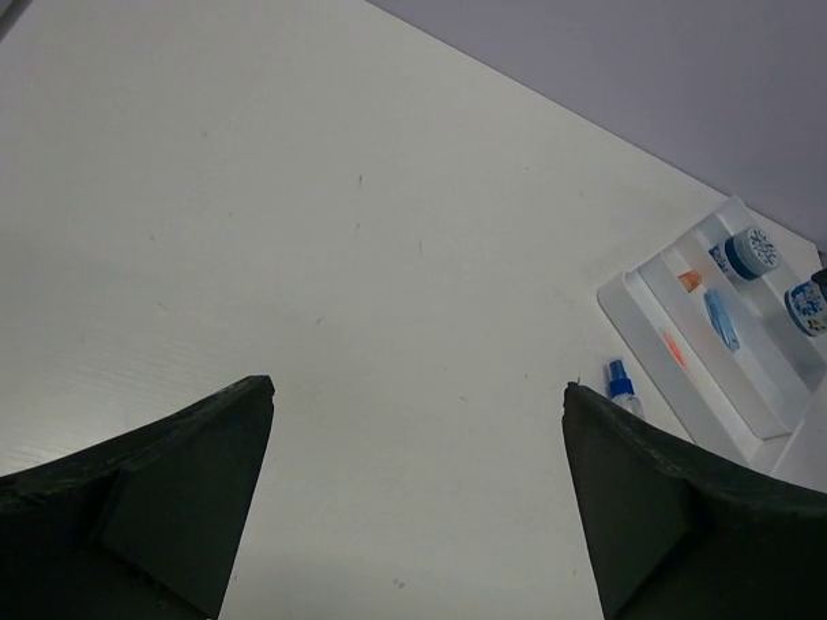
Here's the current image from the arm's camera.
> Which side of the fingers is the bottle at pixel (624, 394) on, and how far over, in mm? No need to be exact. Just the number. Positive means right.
195
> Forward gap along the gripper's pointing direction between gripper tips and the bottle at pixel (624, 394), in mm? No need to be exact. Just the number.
213
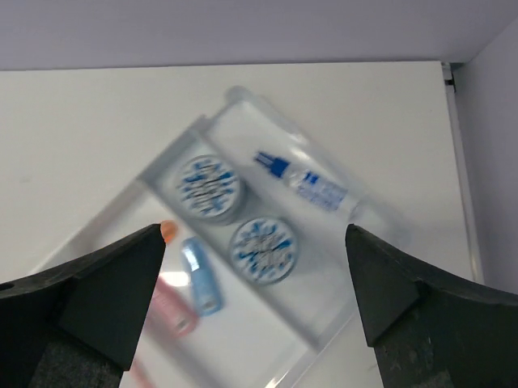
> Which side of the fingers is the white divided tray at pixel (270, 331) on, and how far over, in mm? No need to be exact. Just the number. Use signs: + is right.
11
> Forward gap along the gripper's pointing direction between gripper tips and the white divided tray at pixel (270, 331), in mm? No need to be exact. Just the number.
25
